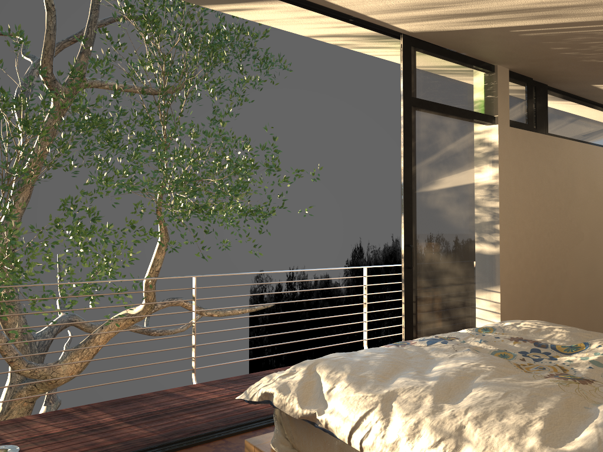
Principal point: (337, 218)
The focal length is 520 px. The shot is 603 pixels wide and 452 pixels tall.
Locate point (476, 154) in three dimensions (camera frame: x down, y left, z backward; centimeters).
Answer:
(-51, -111, -416)

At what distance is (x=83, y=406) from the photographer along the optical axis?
127 inches

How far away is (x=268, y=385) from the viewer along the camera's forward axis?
1.96 meters

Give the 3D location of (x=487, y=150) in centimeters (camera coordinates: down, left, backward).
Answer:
(-55, -123, -425)

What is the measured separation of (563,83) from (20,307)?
10.3 meters

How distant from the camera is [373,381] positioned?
1.74 metres

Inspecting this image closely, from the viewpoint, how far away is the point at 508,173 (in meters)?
4.37

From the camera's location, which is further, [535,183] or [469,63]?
[535,183]

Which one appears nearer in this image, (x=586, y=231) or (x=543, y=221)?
(x=543, y=221)

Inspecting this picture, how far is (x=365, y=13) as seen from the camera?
3.29 m

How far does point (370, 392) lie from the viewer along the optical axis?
5.47 feet

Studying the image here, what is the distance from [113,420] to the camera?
2972mm

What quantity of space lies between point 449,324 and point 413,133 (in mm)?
1444

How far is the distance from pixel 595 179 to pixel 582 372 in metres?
4.00

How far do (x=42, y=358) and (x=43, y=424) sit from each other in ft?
28.0

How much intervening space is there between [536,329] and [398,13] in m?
2.03

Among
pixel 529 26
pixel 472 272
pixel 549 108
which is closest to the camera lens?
pixel 529 26

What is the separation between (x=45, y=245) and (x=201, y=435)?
4.38m

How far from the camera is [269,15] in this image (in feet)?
11.7

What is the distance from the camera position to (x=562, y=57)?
388 centimetres

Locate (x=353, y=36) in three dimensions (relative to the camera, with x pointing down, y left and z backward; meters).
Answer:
(-1.37, -0.12, -3.92)

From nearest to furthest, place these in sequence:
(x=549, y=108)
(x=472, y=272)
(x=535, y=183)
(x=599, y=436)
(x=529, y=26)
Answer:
1. (x=599, y=436)
2. (x=529, y=26)
3. (x=472, y=272)
4. (x=535, y=183)
5. (x=549, y=108)

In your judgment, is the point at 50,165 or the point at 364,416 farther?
the point at 50,165
